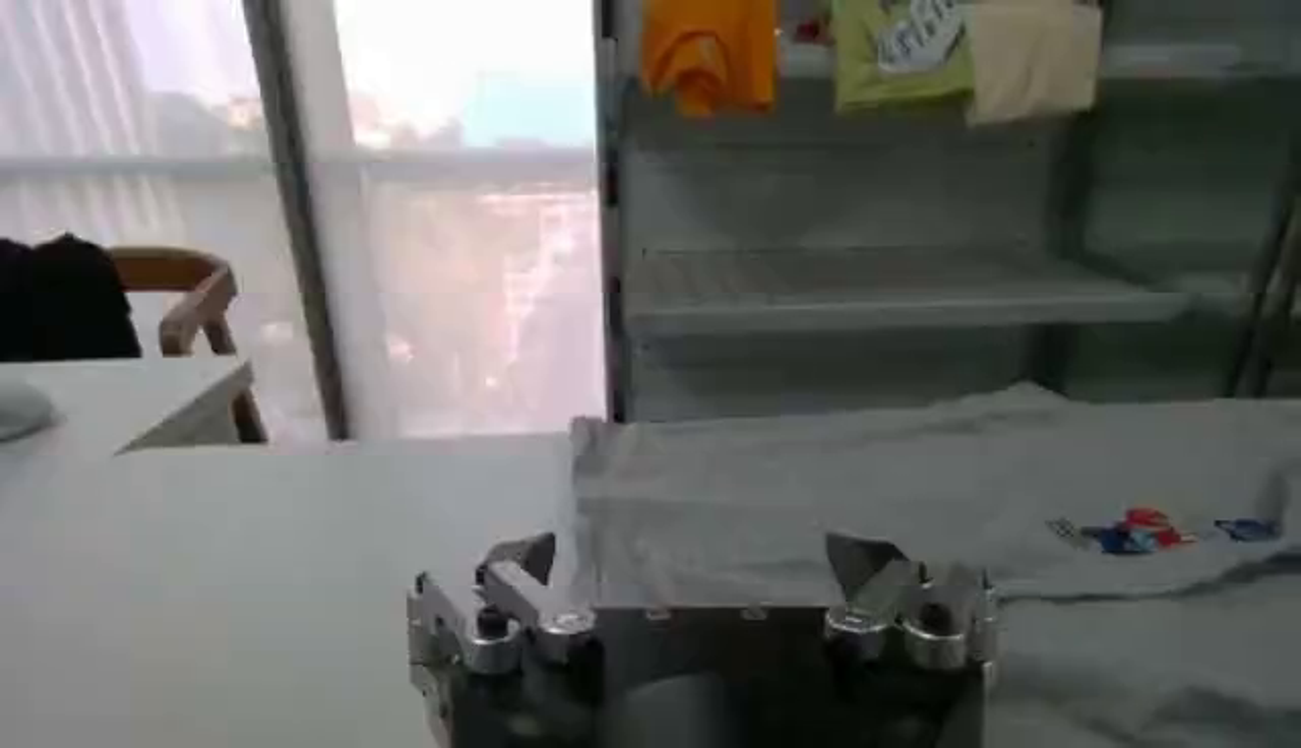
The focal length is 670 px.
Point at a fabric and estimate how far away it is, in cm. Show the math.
Position in the image: (706, 39)
Edge pixels: (641, 58), (775, 58)
Span in pixels = 775 - 641 = 134 px
Real span ≈ 18.1 cm
Distance = focal length × real span / span in pixels = 670 × 18.1 / 134 = 90.5 cm
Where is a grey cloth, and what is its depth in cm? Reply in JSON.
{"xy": [1149, 657], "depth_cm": 27.7}
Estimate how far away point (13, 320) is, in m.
1.25
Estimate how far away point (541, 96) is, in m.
1.45
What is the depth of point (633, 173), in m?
1.31
